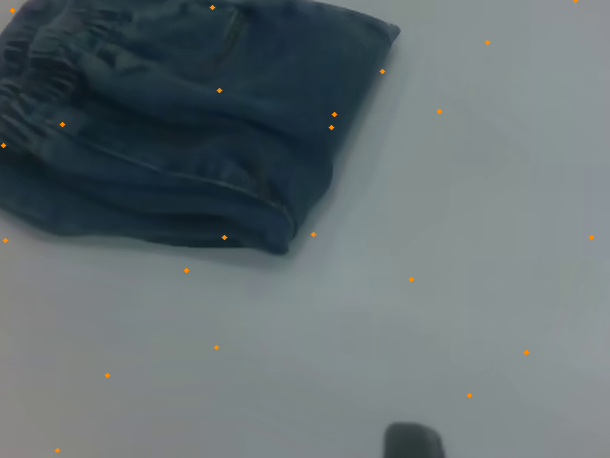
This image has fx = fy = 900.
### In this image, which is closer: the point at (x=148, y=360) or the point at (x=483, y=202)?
point at (x=148, y=360)

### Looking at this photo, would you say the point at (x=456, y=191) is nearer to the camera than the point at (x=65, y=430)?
no

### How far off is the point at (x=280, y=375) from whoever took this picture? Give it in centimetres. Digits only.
45.6

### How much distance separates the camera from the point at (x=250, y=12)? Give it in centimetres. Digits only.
57.1

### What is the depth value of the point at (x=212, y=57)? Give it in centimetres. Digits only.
54.4

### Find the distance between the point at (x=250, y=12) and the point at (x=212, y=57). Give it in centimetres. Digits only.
4.8

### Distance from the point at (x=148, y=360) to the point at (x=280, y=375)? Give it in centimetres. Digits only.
6.8

